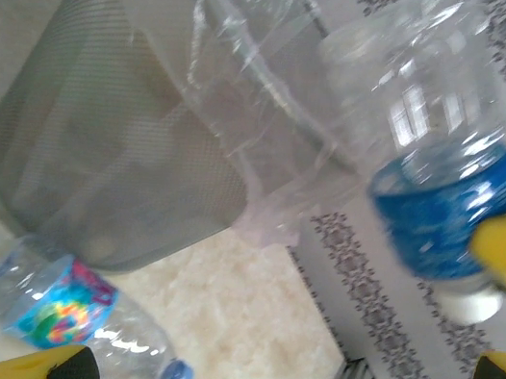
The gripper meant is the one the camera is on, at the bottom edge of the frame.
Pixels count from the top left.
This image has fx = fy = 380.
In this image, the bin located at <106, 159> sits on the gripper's left.
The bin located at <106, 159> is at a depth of 26.4 centimeters.
